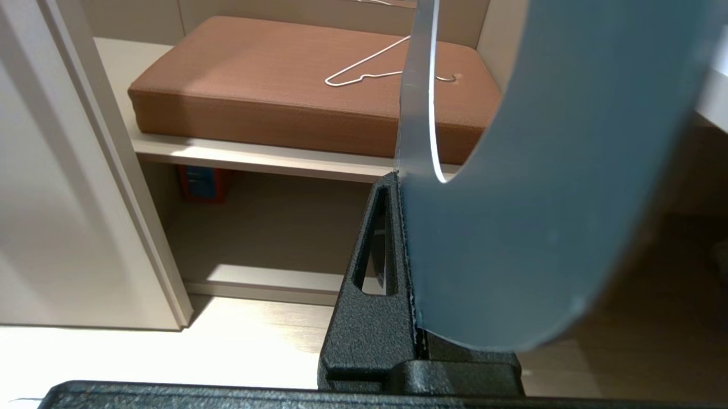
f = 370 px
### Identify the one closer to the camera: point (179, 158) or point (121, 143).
point (121, 143)

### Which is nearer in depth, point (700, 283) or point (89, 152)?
point (89, 152)

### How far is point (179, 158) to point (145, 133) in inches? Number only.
3.8

